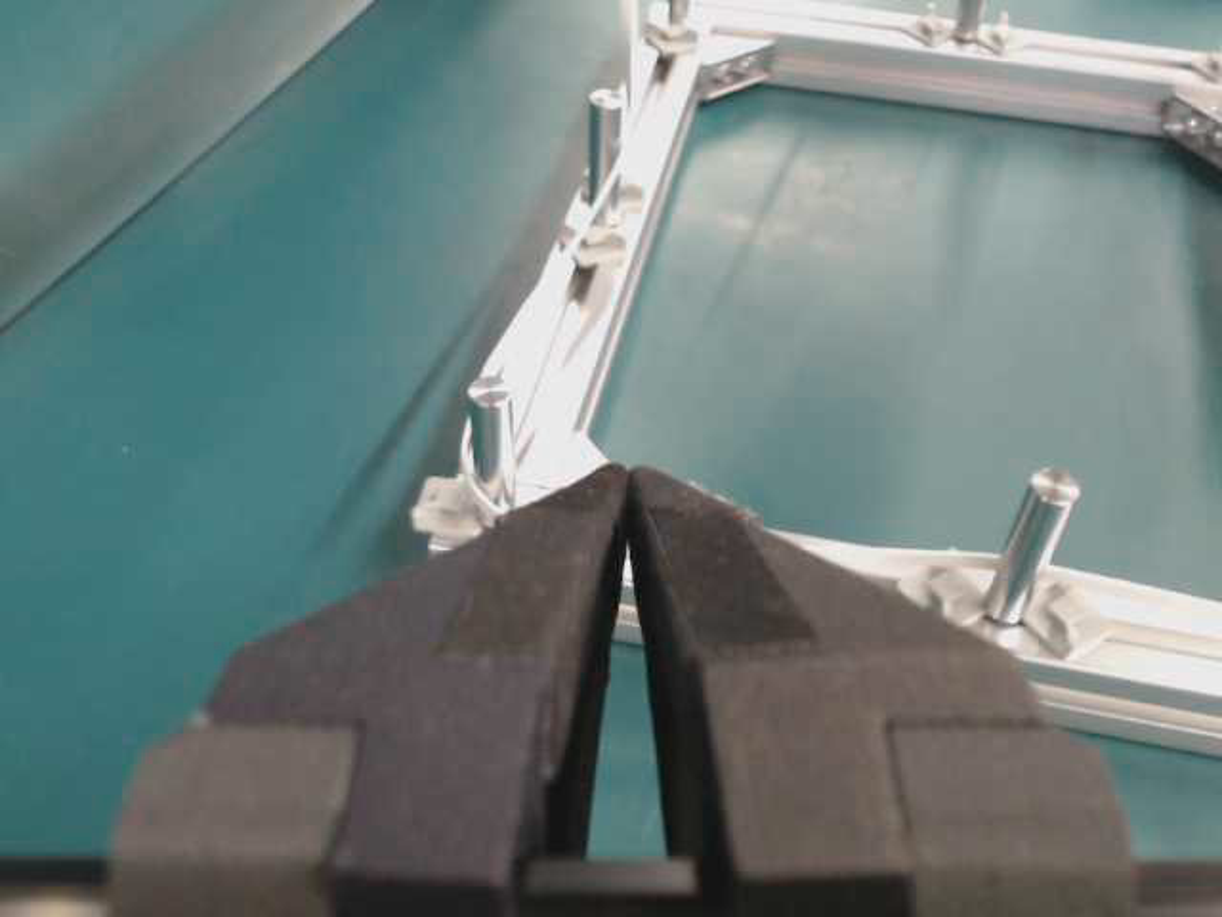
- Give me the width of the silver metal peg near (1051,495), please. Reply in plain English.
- Maybe 1.2 centimeters.
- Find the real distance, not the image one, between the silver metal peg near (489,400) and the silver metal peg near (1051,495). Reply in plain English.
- About 14.5 centimeters apart.
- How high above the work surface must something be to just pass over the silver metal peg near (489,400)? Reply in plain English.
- Its top is 8.2 centimeters up.
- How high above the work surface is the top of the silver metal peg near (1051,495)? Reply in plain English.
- It reaches 8.1 centimeters.
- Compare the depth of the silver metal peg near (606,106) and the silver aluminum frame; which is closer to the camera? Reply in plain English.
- Looks like the silver aluminum frame.
